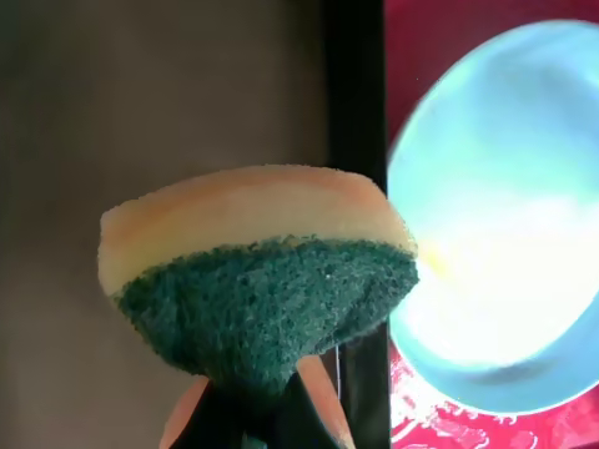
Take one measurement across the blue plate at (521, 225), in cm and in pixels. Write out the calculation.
Physical size ~ 20.5 cm
Edge pixels: (522, 26), (522, 413)
Size in the image = 413 - 26 = 387 px
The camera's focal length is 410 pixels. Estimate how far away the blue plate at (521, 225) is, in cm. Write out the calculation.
Depth = focal length * physical size / size in the image = 410 * 20.5 / 387 = 21.7 cm
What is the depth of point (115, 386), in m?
0.187
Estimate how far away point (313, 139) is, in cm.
19.2
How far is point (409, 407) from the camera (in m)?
0.217
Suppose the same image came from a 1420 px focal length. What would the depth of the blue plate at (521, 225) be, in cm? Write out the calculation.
Depth = focal length * physical size / size in the image = 1420 * 20.5 / 387 = 75.2 cm
